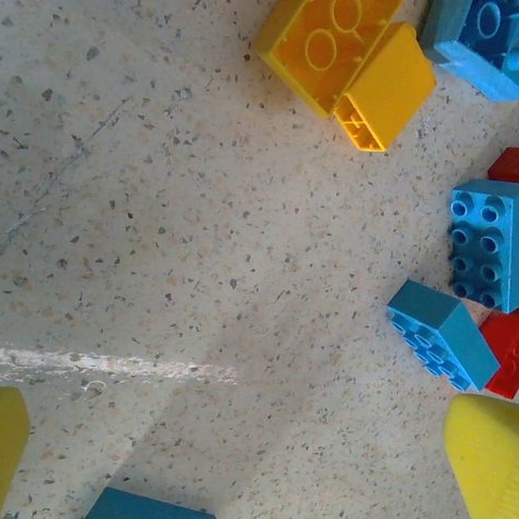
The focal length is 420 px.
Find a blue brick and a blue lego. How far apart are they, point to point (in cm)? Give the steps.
Blue brick: at (493, 213), depth ≈ 20.1 cm
Blue lego: at (436, 324), depth ≈ 19.5 cm
Gap across the image ≈ 6.1 cm
Depth gap = 20.1 − 19.5 = 0.6 cm
Straight-line distance = √(gap across the image² + depth gap²) = √(6.1² + 0.6²) = 6.1 cm
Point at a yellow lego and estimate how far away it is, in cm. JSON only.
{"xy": [395, 81], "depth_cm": 16.3}
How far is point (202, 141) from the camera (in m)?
0.152
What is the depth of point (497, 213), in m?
0.194
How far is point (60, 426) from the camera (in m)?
0.157
